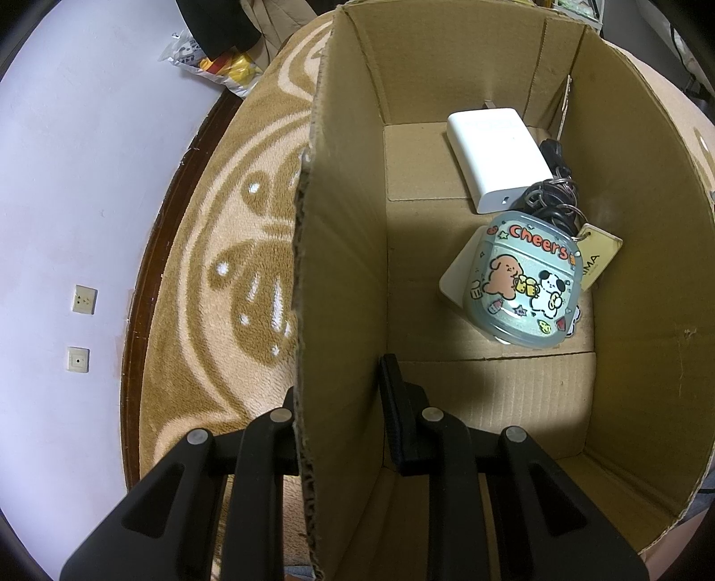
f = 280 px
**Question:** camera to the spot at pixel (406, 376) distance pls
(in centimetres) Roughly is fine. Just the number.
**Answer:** 15

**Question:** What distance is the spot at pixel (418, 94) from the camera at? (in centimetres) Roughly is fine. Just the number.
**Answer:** 15

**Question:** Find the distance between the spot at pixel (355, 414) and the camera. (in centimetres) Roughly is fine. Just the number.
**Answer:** 9

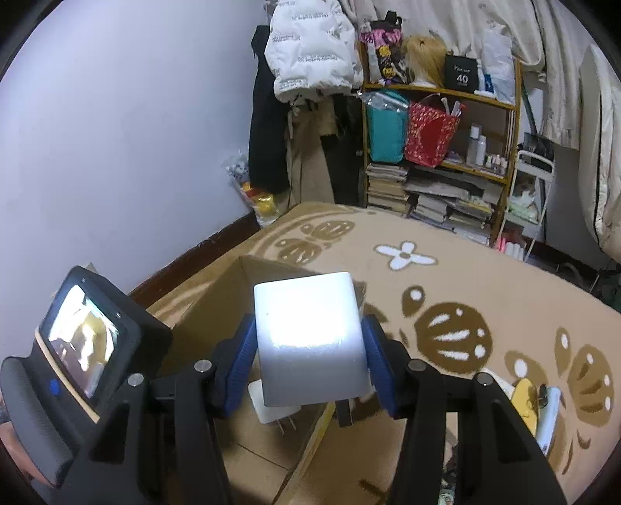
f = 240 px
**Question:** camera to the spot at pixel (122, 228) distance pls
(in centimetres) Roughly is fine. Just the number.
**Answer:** 82

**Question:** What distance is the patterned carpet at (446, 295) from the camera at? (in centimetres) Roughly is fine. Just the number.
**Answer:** 32

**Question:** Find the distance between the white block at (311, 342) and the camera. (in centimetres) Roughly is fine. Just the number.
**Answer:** 10

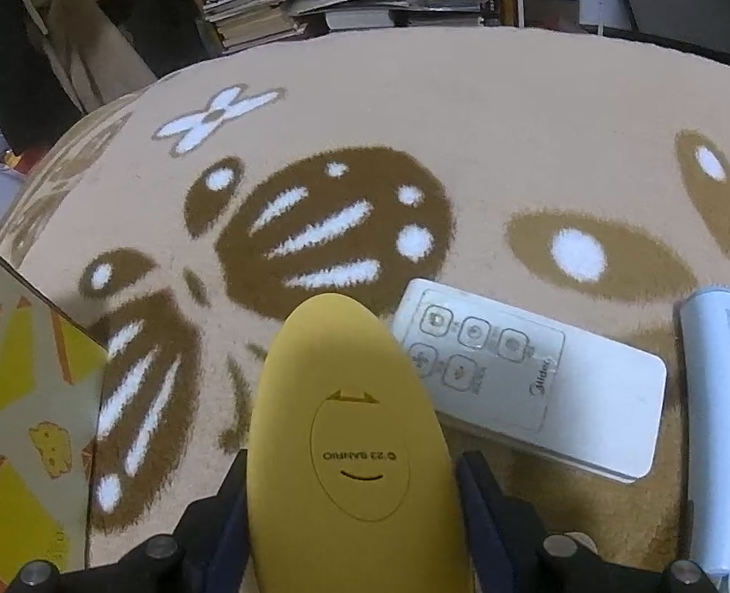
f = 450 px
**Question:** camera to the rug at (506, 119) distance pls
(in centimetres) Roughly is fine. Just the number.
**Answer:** 25

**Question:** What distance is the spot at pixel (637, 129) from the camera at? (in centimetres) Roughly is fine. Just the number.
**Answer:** 23

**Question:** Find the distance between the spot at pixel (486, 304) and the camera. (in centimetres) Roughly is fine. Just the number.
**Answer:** 16

